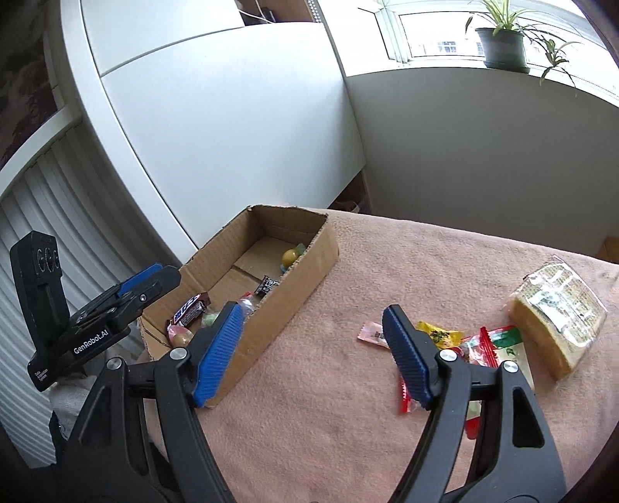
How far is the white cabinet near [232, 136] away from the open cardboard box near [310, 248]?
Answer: Somewhere around 28.5 centimetres.
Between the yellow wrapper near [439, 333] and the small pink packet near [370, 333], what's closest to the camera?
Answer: Should be the yellow wrapper.
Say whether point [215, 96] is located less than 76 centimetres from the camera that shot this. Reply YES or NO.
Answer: YES
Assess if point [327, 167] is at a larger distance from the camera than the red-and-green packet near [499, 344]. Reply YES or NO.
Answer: YES
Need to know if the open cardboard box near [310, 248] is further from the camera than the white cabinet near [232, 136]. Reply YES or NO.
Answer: NO
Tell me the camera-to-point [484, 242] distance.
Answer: Its depth is about 24.5 centimetres.
